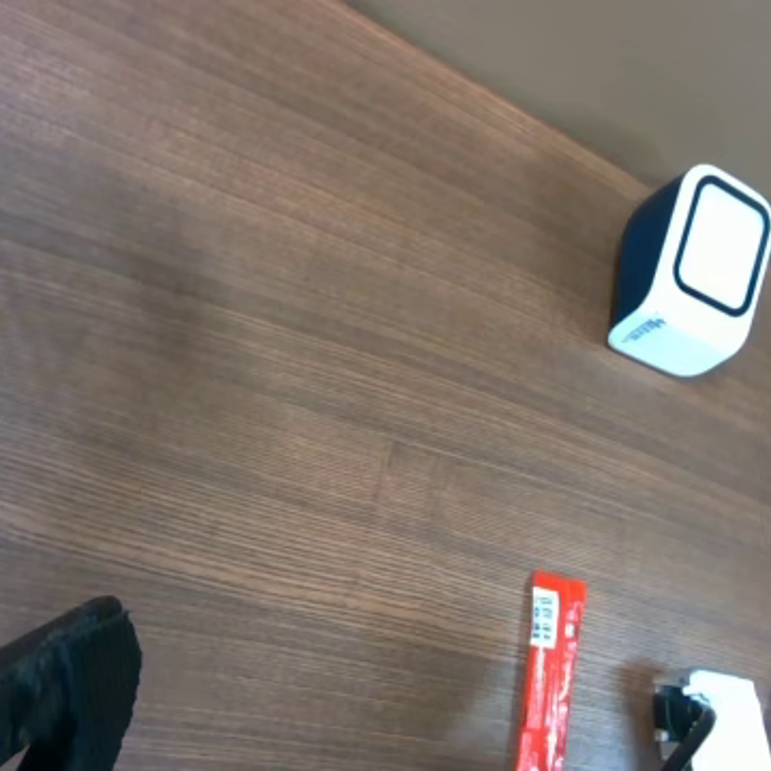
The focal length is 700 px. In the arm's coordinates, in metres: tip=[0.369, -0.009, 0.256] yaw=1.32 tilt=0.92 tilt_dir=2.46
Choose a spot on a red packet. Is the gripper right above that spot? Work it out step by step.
Red packet: pixel (557, 592)
Spot straight below the gripper: (199, 636)
Offset right in the image ~ 0.200 m
Offset up in the image ~ 0.029 m
Image right, in the arm's axes = (cos(yaw), sin(yaw)) = (cos(1.32), sin(1.32)) = (0.248, 0.969)
Image up, in the arm's axes = (-sin(yaw), cos(yaw)) = (-0.969, 0.248)
Move = offset right * image right + offset up * image up = 0.200 * (0.248, 0.969) + 0.029 * (-0.969, 0.248) = (0.021, 0.201) m
Goal = tip + move = (0.369, -0.009) + (0.021, 0.201) = (0.390, 0.192) m
Distance to move = sqrt(0.021**2 + 0.201**2) = 0.202 m
Lined up (within 0.02 m)? 0.202 >= 0.02, so no
